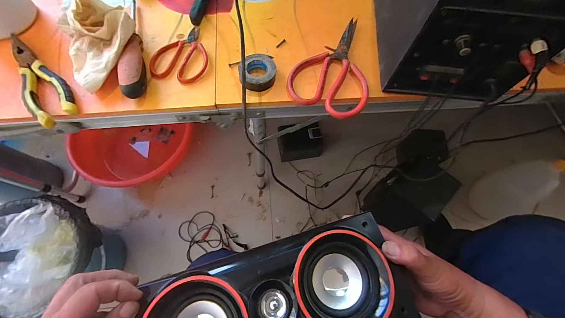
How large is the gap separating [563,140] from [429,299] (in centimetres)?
96.5

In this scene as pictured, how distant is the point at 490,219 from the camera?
801 mm

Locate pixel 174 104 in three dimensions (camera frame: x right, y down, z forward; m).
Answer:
(-0.151, -0.076, 0.354)

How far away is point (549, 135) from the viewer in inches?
31.91

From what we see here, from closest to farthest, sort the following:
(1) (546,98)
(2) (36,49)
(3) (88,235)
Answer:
(2) (36,49) → (1) (546,98) → (3) (88,235)

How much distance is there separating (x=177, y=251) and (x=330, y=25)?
0.751 meters

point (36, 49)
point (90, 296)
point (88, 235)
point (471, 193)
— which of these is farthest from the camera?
point (471, 193)

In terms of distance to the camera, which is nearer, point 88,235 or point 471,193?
point 88,235

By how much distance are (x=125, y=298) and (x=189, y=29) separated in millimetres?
376

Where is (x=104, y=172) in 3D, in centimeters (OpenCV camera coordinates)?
(-59.8, 4.5, 84.8)

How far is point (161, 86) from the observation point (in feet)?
1.196

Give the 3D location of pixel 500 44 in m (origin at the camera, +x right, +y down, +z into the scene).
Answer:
(0.242, -0.127, 0.281)

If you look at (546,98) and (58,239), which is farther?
(58,239)

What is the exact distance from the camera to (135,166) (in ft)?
3.001

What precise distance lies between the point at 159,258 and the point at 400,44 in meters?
0.838

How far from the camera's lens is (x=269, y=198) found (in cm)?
84.7

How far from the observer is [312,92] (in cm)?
36.6

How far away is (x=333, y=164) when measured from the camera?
0.973 m

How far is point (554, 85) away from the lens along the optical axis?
0.403 m

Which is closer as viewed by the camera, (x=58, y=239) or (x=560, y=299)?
(x=560, y=299)

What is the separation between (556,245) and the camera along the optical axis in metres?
0.342

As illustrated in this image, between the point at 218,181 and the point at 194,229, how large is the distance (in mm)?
170

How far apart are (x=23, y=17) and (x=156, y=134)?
0.560m
